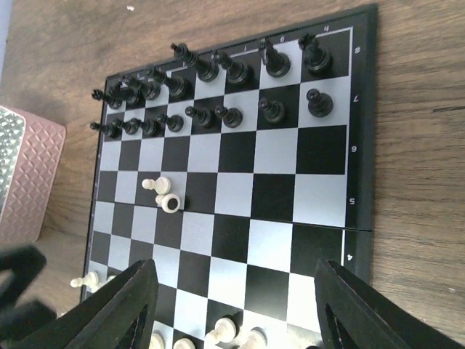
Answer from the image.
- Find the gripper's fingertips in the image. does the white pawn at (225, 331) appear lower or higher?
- lower
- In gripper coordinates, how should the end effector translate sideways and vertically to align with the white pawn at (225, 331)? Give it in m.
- left: 0.006 m, down: 0.109 m
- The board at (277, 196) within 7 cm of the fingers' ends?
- no
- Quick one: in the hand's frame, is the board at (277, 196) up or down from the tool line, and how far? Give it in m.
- down: 0.025 m
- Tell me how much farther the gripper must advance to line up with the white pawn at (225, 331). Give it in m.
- 0.059 m
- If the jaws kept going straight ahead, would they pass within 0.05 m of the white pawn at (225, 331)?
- no
